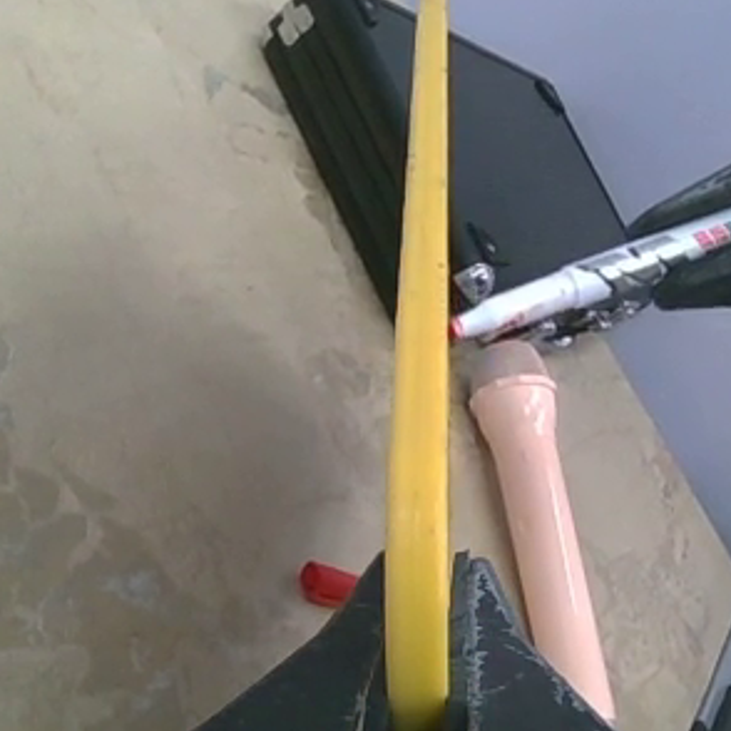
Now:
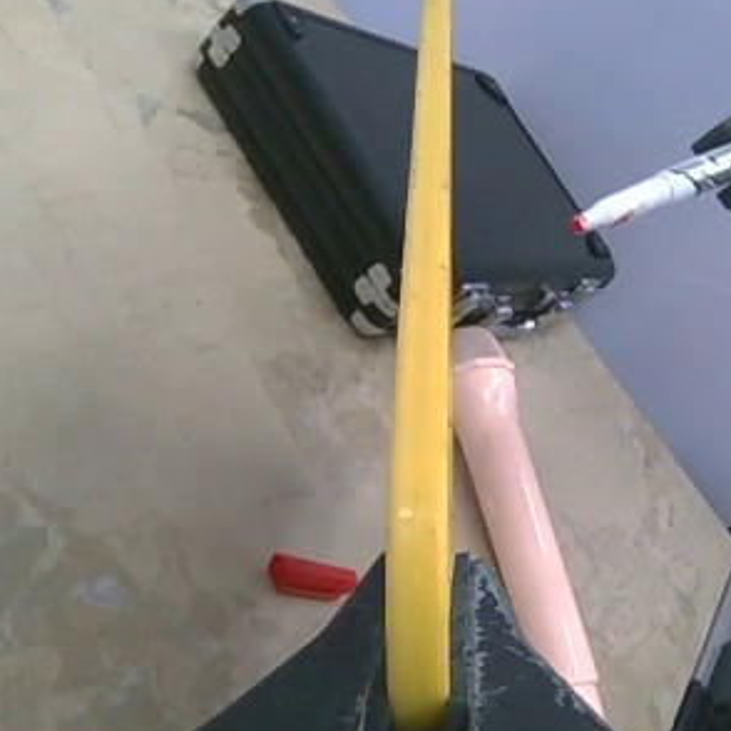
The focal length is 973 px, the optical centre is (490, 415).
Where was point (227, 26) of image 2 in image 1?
[301, 4]
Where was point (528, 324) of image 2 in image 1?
[565, 340]
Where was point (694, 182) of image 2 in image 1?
moved
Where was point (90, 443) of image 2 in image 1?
[135, 429]
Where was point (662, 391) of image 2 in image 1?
[685, 420]
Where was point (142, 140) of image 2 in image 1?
[206, 113]
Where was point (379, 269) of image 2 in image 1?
hidden
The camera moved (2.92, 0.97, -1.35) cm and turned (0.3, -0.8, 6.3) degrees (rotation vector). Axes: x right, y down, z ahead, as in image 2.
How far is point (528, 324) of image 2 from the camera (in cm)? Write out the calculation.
In image 1: (565, 340)
Lens distortion: small
Without the rotation = (565, 340) rotated by (-0.3, 0.8, -6.3) degrees = (570, 337)
Shift in x = 570 - 528 = 42 px
Pixels from centre = 570 - 490 = 80 px
Depth = (focal length * move right - pixels from centre * move ahead) / shift = (973 * 2.92 - 80 * (-1.35)) / 42 = (2841.16 - (-108)) / 42 = 2949.16 / 42 = 70.2 cm
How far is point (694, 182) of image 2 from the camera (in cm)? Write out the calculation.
In image 1: it moved, so can't triangulate
Estimated depth ~ 26.6 cm
